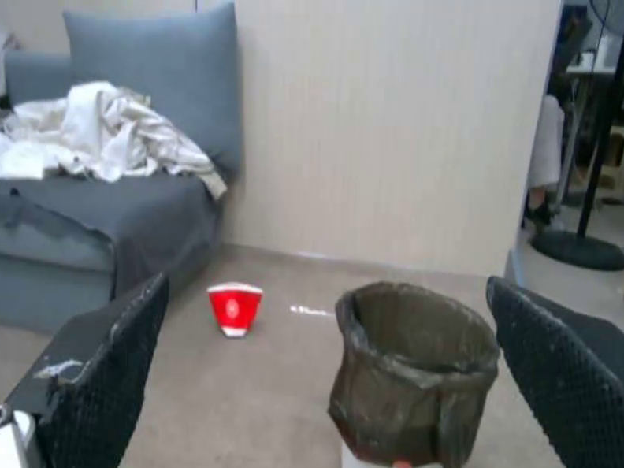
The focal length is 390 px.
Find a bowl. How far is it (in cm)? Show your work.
Location: (235, 310)
Edge pixels: (212, 310), (258, 310)
Apparent size = 258 - 212 = 46 px
Actual size: about 12.3 cm
Depth = focal length * actual size / apparent size = 390 * 12.3 / 46 = 104.3 cm
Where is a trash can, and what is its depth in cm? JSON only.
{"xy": [410, 409], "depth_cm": 54.0}
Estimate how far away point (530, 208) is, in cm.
209.4
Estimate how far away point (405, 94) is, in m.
1.40
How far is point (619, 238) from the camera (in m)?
2.15
